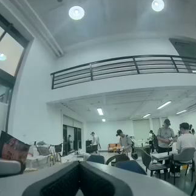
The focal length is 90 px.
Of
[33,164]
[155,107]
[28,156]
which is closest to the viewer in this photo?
[28,156]

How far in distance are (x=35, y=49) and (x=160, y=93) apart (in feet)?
18.049

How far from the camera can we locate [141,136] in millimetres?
6206

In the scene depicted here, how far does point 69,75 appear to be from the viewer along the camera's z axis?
12.162ft

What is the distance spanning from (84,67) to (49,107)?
7.075 feet

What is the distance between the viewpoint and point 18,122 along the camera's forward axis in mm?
1828

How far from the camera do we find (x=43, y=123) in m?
2.773

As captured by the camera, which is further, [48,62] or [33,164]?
[48,62]

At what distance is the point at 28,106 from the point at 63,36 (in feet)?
11.168

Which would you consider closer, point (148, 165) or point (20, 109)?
point (148, 165)

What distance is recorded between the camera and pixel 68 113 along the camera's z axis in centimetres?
496.7

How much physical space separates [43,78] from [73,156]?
437.5 centimetres

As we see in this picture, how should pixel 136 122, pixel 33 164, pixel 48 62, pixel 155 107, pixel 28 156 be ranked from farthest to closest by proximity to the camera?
1. pixel 136 122
2. pixel 155 107
3. pixel 48 62
4. pixel 33 164
5. pixel 28 156

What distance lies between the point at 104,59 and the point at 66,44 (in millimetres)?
2048

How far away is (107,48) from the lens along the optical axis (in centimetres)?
408.1

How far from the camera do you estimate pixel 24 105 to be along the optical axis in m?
2.118

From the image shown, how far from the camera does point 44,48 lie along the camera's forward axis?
357.0 centimetres

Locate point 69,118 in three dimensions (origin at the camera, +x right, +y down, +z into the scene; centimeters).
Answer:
(-174.0, 121.3, 537.3)

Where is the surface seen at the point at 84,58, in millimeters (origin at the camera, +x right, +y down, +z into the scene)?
(-539, -1757, 4021)

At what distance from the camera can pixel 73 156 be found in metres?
4.424

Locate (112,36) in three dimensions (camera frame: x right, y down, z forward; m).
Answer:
(0.713, -2.835, 4.050)

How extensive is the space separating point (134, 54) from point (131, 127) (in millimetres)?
4615

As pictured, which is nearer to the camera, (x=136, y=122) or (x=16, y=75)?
(x=16, y=75)
